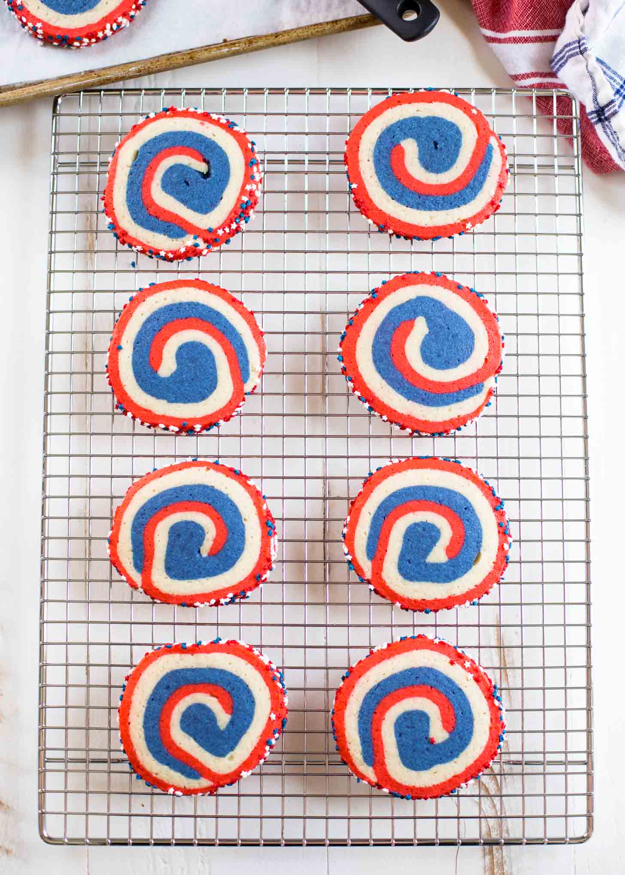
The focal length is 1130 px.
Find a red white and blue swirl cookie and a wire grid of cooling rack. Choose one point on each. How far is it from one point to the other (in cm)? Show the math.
Red white and blue swirl cookie: pixel (201, 715), depth ≈ 57.0 cm
Wire grid of cooling rack: pixel (322, 482), depth ≈ 61.6 cm
Difference across the image ≈ 13.1 cm
Depth difference = 61.6 - 57.0 = 4.6 cm
Straight-line distance = sqrt(difference across the image^2 + depth difference^2) = sqrt(13.1^2 + 4.6^2) = 13.9 cm
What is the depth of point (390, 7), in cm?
58.3
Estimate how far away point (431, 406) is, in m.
0.58
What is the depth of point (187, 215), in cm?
58.8
